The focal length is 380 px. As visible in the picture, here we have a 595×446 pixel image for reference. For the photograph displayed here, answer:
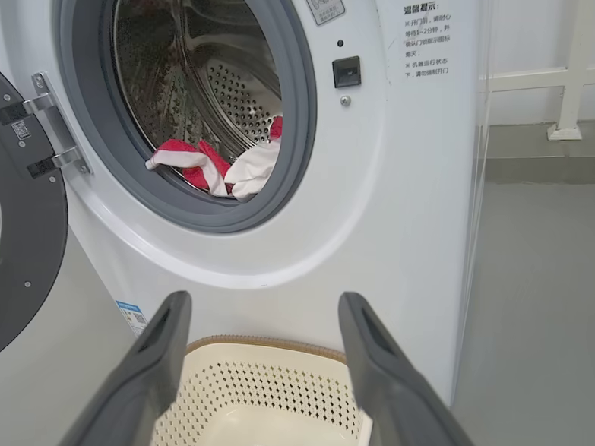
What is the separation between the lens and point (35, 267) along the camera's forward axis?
47.4 centimetres

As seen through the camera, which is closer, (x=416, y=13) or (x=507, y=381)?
(x=416, y=13)

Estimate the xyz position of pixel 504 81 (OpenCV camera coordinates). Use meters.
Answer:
(0.494, -0.340, 0.968)

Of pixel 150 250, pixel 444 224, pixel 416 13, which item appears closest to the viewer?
pixel 416 13

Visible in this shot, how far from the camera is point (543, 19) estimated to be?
35.83 inches

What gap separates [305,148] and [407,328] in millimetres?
224

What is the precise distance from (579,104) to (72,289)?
1.364 meters

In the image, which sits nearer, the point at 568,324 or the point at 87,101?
the point at 87,101

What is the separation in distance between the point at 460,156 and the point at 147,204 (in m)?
0.388

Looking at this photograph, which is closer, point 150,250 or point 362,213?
point 362,213

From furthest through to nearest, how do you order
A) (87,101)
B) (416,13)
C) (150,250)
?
(150,250) > (87,101) > (416,13)

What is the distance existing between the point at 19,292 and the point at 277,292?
1.158 feet

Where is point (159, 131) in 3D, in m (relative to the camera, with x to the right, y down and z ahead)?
(-0.217, -0.144, 0.571)

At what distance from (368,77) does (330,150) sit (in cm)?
7.4

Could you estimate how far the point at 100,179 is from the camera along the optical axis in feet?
1.677

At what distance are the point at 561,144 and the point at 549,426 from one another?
70.0 centimetres

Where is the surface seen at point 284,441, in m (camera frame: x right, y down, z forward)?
(-0.018, 0.312, 0.518)

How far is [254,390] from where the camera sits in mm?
562

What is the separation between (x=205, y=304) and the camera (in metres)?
0.551

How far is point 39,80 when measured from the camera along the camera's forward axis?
0.439 metres

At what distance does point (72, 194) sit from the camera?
1.747 feet

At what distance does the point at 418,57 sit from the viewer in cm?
27.6

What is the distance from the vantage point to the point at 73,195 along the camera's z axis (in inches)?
21.06
